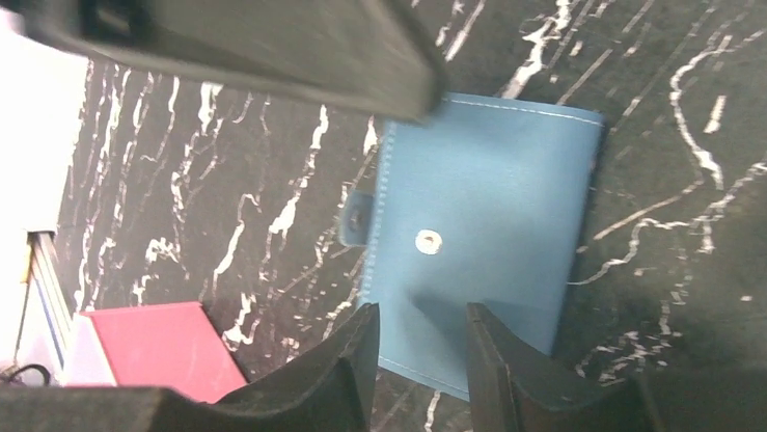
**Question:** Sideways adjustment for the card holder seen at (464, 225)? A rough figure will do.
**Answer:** 2 cm right

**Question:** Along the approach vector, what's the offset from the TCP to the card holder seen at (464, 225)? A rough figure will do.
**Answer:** 3 cm

